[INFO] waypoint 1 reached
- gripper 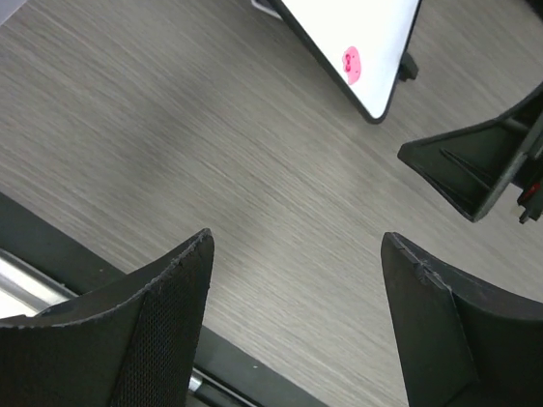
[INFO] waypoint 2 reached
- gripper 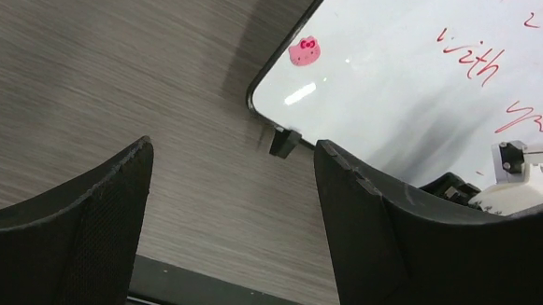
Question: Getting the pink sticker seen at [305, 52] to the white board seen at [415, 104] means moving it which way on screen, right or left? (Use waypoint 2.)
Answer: right

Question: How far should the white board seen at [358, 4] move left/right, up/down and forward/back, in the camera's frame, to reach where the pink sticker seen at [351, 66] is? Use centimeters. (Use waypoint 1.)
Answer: left 0.5, then down 4.7, then forward 0.6

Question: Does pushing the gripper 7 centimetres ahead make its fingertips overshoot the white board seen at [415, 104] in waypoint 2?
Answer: No

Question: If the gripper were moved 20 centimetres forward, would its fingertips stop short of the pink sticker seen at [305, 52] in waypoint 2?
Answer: No

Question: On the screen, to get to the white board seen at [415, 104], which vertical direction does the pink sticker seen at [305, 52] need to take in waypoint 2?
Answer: down

